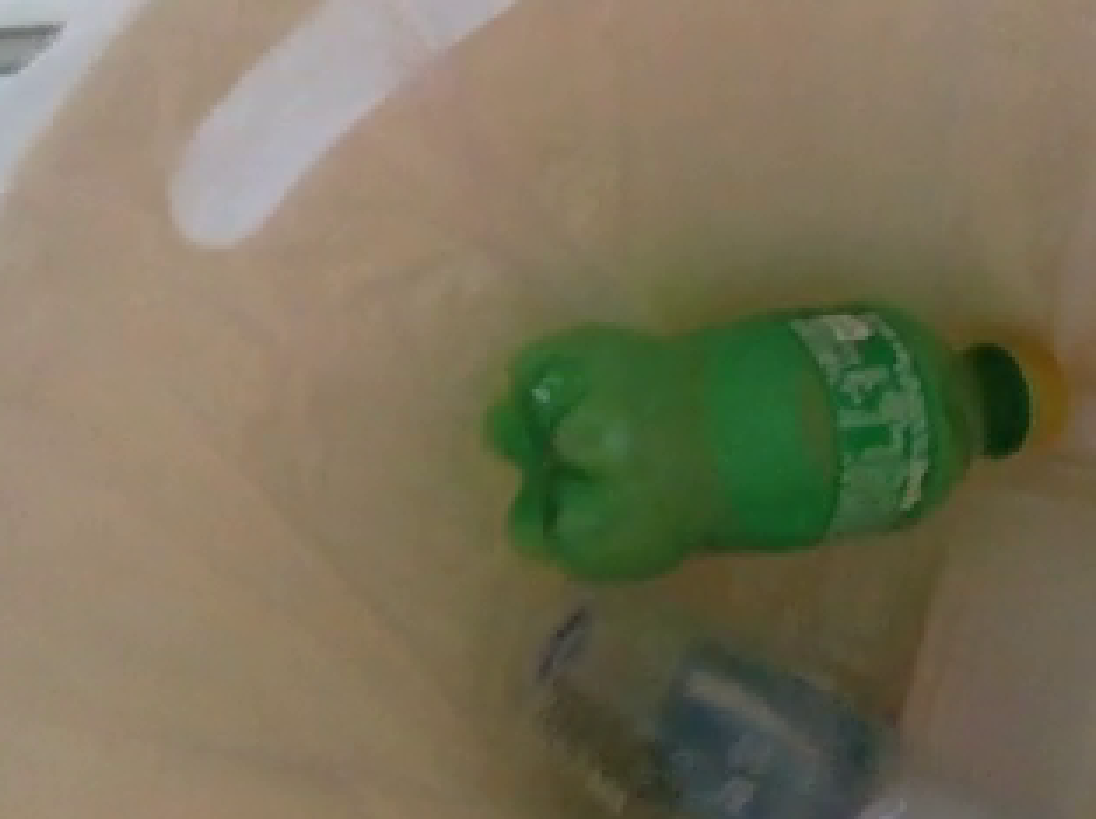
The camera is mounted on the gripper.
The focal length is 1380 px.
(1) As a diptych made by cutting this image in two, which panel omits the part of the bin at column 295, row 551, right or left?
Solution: Right.
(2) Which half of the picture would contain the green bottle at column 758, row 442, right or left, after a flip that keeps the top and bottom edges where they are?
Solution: Left.
